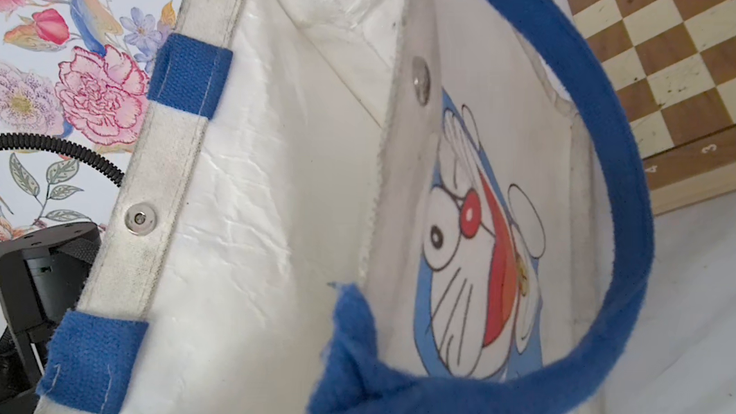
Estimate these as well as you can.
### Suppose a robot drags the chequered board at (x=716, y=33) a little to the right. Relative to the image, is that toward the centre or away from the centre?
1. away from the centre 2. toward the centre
1

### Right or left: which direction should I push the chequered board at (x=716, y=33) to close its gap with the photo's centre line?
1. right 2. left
2

